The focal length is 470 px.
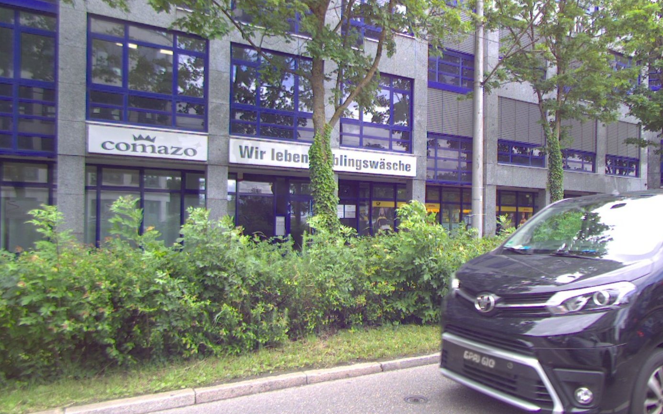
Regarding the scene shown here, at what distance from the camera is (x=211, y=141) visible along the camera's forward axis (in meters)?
14.7

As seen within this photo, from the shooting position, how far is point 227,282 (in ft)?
16.8

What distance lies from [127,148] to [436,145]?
11387mm

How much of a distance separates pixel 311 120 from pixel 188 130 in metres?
4.63

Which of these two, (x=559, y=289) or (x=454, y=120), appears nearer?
(x=559, y=289)

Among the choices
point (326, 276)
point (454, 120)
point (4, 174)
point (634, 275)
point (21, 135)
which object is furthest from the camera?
point (454, 120)

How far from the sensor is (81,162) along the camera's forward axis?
52.3 feet

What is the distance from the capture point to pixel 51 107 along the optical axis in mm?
13567

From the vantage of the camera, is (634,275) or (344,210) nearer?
(634,275)

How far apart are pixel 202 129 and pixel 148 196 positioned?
377 centimetres

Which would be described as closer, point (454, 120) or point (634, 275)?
point (634, 275)

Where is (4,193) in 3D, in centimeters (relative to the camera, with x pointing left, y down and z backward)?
(1002, -38, -1567)

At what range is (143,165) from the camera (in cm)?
1666

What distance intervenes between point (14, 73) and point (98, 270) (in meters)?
11.2

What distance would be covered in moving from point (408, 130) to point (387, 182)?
495 centimetres

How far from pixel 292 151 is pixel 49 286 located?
11.6m

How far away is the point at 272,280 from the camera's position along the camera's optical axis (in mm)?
5592

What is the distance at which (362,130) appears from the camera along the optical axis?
56.5 ft

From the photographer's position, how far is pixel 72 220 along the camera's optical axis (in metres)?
13.2

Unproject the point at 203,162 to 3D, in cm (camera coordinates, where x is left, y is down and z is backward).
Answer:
(378, -129, -1467)

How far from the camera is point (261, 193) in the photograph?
18.2 meters

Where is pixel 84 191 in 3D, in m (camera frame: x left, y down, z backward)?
(7.84, -0.46, -16.00)

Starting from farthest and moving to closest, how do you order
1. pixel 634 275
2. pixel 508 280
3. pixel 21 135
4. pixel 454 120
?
pixel 454 120 > pixel 21 135 > pixel 508 280 > pixel 634 275
